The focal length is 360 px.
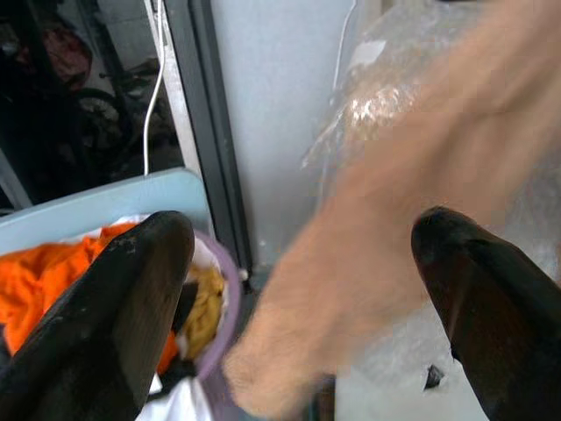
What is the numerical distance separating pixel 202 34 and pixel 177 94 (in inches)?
6.25

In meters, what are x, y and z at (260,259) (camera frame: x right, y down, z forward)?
(-0.076, 0.168, 1.194)

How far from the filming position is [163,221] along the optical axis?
0.09m

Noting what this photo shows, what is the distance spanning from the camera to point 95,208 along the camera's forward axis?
54.0 cm

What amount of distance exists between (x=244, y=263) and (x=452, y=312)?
43.10 inches

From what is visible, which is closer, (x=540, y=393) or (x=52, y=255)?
(x=540, y=393)

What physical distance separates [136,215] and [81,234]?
8.3 cm

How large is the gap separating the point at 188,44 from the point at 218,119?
0.18 meters

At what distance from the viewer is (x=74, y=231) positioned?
537 millimetres

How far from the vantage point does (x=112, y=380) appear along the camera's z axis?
0.06 m

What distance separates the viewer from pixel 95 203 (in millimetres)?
539

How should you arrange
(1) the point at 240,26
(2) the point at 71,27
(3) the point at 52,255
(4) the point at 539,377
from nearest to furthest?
(4) the point at 539,377 < (3) the point at 52,255 < (1) the point at 240,26 < (2) the point at 71,27

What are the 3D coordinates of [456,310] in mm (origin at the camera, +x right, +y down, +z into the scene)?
(40, 23, 81)

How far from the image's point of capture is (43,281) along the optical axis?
455 mm

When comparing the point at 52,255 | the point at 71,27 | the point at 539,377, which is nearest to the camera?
the point at 539,377

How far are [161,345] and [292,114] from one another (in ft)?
2.86

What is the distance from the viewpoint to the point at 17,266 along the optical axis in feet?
1.55

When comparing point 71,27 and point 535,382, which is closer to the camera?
point 535,382

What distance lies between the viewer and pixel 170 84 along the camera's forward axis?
85.3 centimetres

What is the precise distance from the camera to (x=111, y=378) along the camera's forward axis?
6.1 cm

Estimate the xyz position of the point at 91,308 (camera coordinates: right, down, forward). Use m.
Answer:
(-0.032, 0.017, 0.060)

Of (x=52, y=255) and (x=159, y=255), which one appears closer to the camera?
(x=159, y=255)

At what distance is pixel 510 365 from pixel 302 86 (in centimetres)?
86.7
